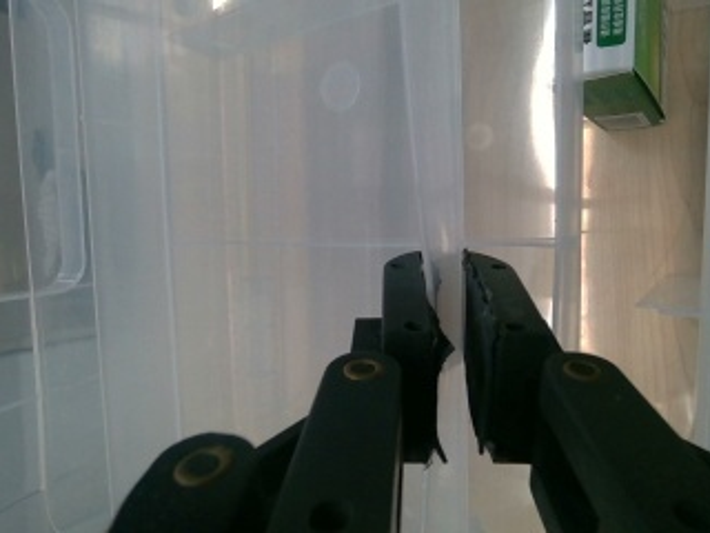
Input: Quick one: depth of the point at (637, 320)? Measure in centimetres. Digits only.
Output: 22.3
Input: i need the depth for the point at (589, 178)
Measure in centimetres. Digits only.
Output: 23.3
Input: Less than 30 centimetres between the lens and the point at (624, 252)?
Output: yes
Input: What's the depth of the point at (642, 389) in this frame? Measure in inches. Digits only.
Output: 8.8
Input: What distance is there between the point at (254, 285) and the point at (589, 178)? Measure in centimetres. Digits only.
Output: 17.2
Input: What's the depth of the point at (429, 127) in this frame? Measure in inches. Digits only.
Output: 4.7
